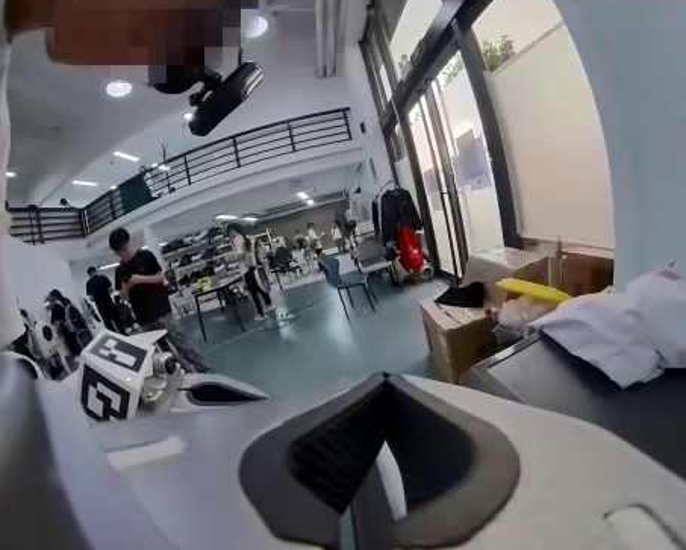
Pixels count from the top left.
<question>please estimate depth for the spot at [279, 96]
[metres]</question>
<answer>About 4.22 metres</answer>
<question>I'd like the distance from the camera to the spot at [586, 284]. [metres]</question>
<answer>About 0.89 metres</answer>
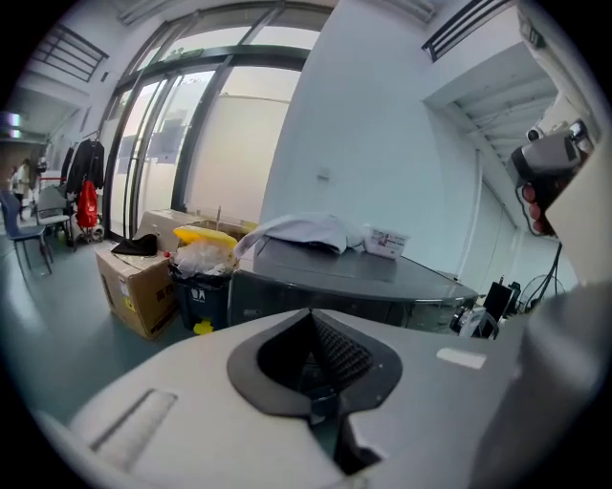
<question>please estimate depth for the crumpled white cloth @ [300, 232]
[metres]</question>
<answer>About 0.34 metres</answer>
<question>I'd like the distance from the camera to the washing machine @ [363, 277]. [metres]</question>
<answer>About 0.22 metres</answer>
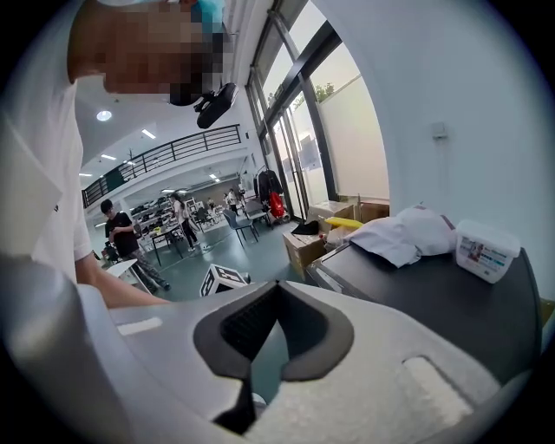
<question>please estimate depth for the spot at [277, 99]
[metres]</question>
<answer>About 1.86 metres</answer>
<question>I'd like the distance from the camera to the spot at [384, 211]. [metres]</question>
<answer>About 1.13 metres</answer>
